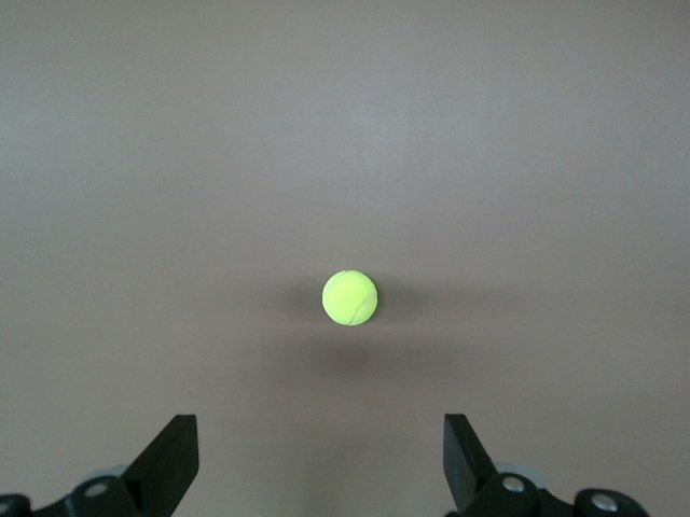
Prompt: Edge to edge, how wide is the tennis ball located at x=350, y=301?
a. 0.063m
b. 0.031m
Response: a

